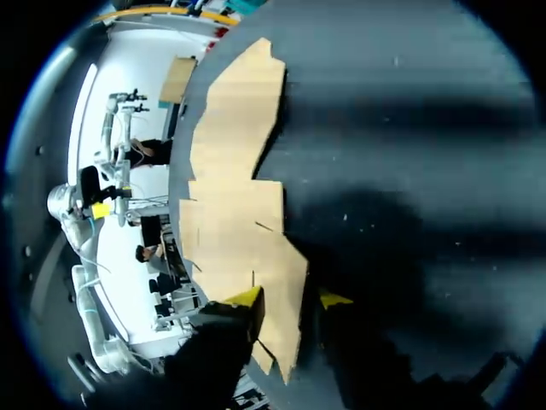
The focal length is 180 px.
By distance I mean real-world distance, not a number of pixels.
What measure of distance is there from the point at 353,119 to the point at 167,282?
9.765 feet

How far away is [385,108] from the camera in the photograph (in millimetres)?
70

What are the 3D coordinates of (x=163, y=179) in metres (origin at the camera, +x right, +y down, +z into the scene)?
(-1.974, -0.635, 2.352)

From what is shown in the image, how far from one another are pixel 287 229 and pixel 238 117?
0.134 m

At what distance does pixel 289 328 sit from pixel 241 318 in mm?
74

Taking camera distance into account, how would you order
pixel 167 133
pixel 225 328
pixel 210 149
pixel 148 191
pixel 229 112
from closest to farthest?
pixel 225 328 < pixel 229 112 < pixel 210 149 < pixel 167 133 < pixel 148 191

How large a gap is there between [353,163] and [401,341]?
0.106 m

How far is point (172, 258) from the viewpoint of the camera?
2029mm

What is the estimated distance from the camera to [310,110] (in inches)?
4.14

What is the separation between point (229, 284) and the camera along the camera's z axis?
19.9cm

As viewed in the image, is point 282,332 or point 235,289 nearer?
point 282,332

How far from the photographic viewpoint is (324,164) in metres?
0.103

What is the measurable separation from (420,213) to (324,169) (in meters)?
0.060

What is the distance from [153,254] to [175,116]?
74.95 inches

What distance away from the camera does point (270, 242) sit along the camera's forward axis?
13.8cm

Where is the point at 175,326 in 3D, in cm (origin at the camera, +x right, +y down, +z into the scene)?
(-265.6, 259.0, 312.6)

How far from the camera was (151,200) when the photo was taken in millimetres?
1654

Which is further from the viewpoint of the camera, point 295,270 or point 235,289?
point 235,289

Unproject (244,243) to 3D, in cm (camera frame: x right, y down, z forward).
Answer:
(-3.8, 2.2, 16.4)

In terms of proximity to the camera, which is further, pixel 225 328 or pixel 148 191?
pixel 148 191

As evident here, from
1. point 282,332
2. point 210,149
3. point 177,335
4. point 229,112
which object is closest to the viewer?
point 282,332

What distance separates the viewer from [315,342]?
0.114 m

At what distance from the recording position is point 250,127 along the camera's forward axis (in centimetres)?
15.1
